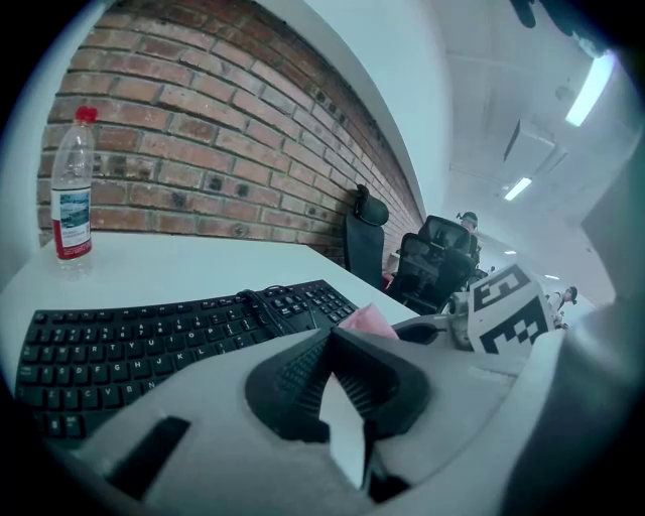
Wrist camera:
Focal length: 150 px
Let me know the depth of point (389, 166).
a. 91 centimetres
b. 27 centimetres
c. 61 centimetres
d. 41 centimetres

a

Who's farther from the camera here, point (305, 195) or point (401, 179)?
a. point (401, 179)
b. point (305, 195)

a

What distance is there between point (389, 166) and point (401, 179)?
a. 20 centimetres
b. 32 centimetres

b

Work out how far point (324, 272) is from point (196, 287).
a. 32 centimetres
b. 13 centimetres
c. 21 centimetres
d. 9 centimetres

a

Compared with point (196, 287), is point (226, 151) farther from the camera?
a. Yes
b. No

a

